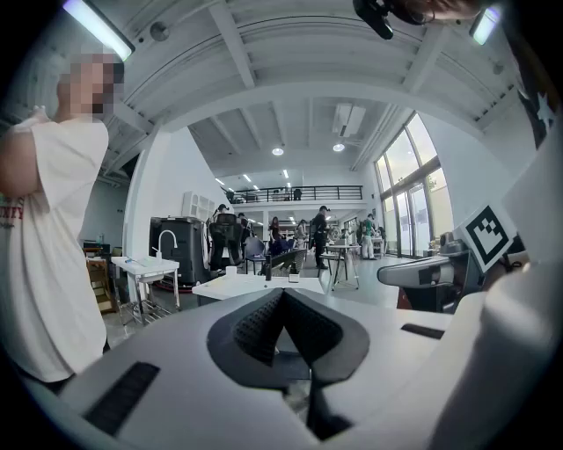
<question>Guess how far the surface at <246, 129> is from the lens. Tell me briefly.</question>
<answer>Seen from the camera, the surface at <246, 129> lies at a depth of 566.5 centimetres.</answer>
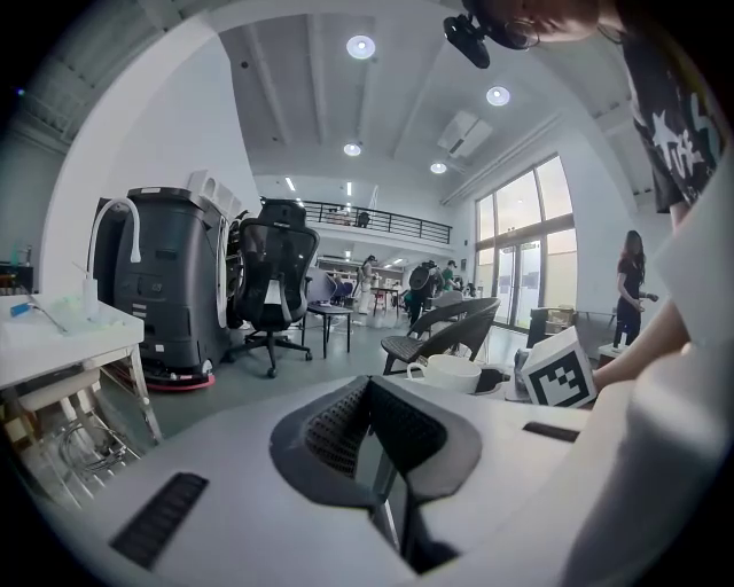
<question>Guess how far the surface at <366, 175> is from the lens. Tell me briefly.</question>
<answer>Seen from the camera, the surface at <366, 175> lies at a depth of 570.9 centimetres.</answer>
